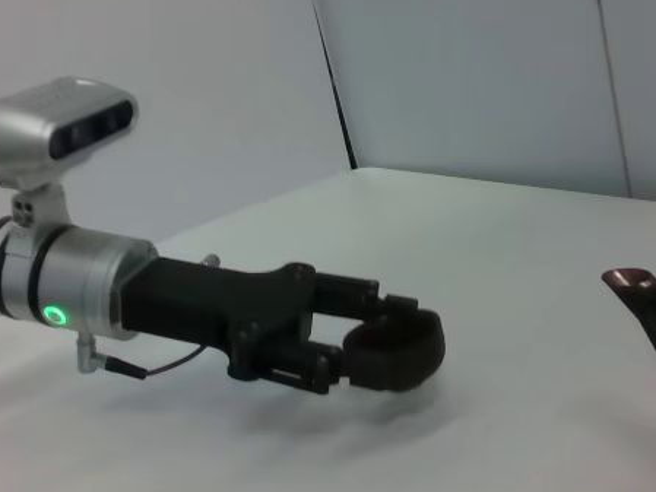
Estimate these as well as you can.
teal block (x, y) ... Can't see any teal block
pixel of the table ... (288,488)
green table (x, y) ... Green table not found
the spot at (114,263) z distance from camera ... 0.453 meters
